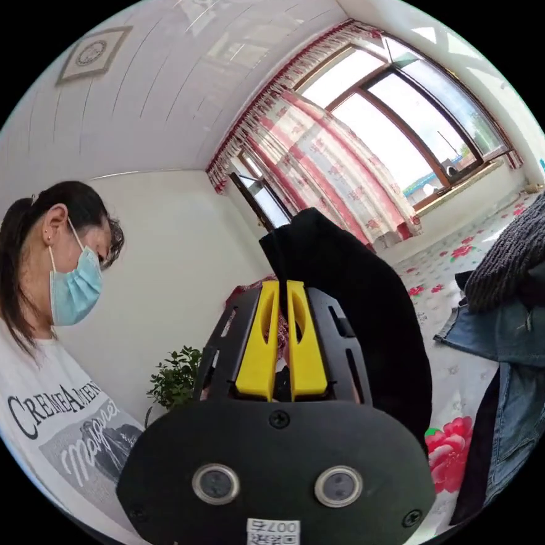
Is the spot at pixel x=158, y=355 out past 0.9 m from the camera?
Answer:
yes
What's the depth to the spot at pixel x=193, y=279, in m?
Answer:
1.61
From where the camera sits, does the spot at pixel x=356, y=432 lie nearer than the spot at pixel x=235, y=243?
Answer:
yes
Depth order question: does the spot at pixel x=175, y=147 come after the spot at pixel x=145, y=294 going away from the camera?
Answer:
yes
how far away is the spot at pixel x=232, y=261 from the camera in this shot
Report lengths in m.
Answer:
2.00
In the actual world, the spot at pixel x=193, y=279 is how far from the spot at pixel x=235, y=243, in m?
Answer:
0.77
